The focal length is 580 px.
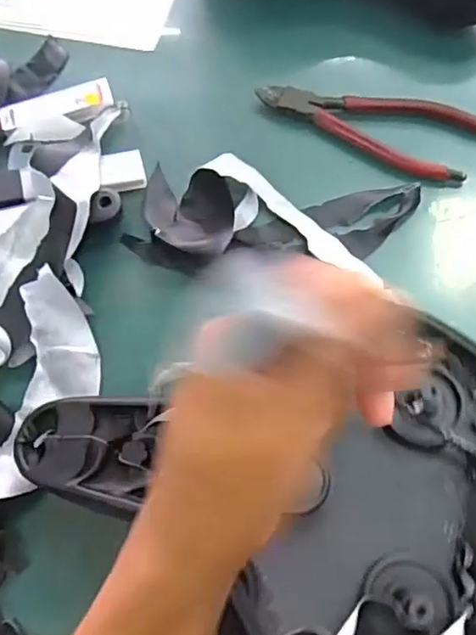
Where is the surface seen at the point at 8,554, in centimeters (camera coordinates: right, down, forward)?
(-12.4, 12.8, 31.3)

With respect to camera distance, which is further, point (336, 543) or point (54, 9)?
point (54, 9)

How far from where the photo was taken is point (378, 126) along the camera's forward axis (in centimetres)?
40.5

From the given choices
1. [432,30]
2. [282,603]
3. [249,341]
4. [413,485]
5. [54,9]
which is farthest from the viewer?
[54,9]

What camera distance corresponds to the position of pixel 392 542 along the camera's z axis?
0.888 feet

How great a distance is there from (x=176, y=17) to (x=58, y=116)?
129 millimetres

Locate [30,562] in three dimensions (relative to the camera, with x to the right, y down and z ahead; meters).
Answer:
(-0.113, 0.133, 0.317)

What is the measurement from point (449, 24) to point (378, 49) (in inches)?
2.06

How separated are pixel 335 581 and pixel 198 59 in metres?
0.372

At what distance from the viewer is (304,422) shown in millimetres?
170

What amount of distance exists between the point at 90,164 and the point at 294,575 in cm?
28.4

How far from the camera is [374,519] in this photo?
27.4 cm

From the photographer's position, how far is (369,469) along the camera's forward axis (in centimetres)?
28.2

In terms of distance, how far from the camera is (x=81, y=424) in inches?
11.69

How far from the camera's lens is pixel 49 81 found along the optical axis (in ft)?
1.439

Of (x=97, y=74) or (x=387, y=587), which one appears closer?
(x=387, y=587)

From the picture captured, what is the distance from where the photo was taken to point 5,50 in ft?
1.493

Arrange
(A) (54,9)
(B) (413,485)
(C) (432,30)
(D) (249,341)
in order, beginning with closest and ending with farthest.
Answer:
1. (D) (249,341)
2. (B) (413,485)
3. (C) (432,30)
4. (A) (54,9)

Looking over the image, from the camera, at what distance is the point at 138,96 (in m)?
0.430

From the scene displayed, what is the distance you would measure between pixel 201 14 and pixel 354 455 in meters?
0.363

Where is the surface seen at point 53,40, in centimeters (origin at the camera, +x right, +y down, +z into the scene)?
(-14.5, -21.8, 45.5)

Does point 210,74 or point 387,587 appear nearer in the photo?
point 387,587

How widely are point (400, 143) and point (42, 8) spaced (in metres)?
0.313
